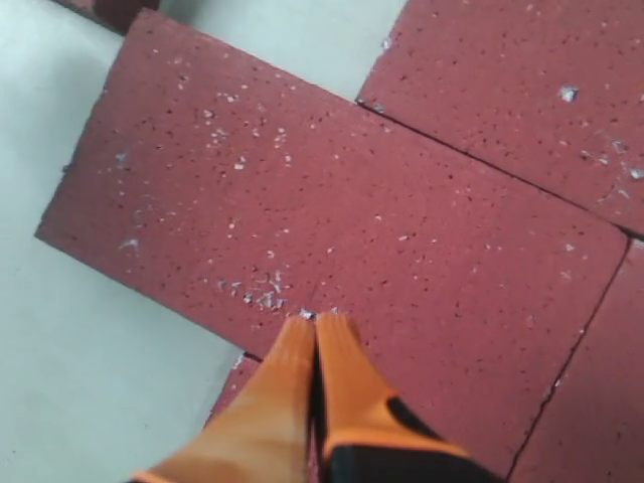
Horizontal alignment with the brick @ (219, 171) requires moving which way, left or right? Easy: left.
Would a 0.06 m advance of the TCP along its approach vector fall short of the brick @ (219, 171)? Yes.
